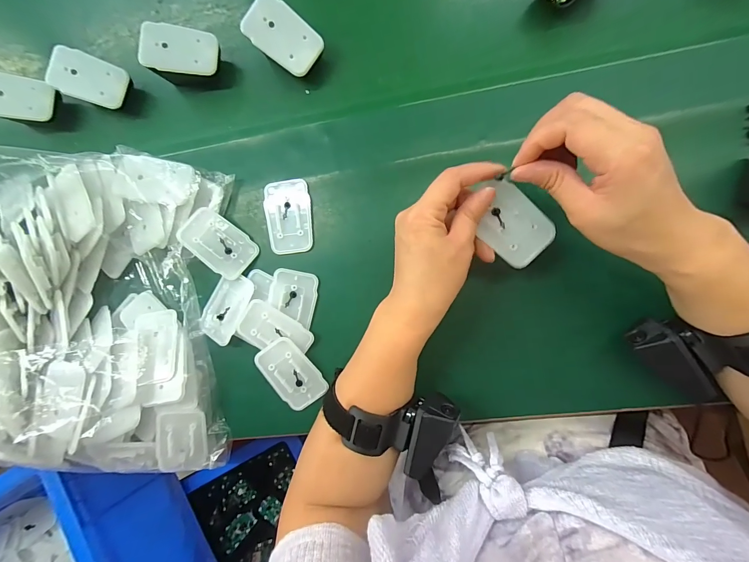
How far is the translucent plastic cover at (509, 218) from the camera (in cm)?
26.2
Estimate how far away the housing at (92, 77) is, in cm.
33.2
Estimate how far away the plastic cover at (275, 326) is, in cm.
31.5
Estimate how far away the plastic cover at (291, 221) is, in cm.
32.2
